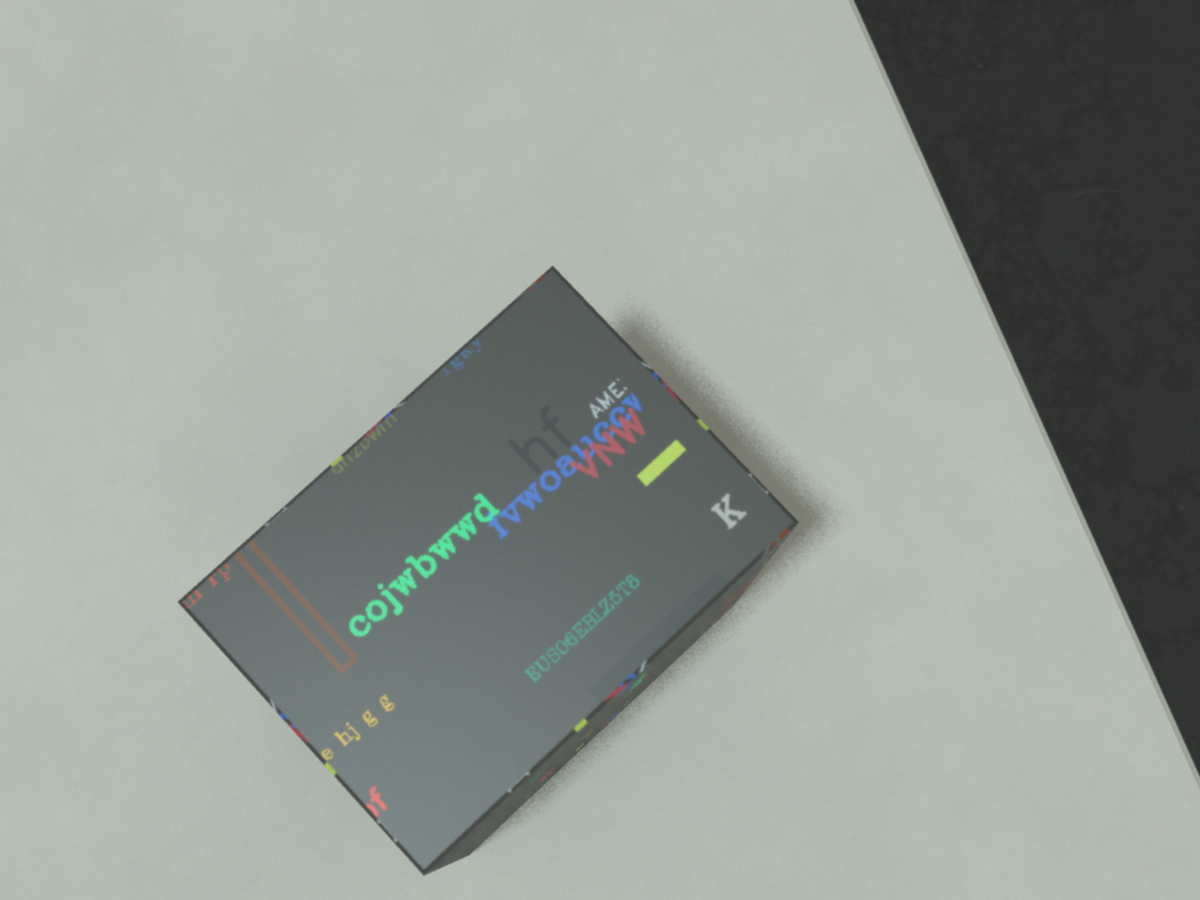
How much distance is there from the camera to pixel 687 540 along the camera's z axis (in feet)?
1.172

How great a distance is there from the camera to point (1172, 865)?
1.640 ft

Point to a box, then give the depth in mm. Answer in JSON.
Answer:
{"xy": [491, 573], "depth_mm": 356}

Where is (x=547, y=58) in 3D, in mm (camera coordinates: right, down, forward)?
(-14, -107, 537)

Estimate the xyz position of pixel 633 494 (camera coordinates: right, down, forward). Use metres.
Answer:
(0.006, 0.008, 0.359)

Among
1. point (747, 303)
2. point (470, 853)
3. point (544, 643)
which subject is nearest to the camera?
point (544, 643)

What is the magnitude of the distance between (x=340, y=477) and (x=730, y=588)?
0.074 meters

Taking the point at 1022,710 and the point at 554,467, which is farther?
the point at 1022,710

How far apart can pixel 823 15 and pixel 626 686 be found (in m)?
0.249

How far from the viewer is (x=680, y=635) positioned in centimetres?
36.1

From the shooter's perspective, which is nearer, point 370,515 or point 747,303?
point 370,515

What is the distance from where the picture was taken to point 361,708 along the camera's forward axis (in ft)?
1.152

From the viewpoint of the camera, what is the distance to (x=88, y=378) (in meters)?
0.519

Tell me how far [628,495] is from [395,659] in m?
0.051

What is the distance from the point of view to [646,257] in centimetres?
52.7

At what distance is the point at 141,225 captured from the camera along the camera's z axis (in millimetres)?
527

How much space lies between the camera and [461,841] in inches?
13.88

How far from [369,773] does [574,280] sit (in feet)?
0.679
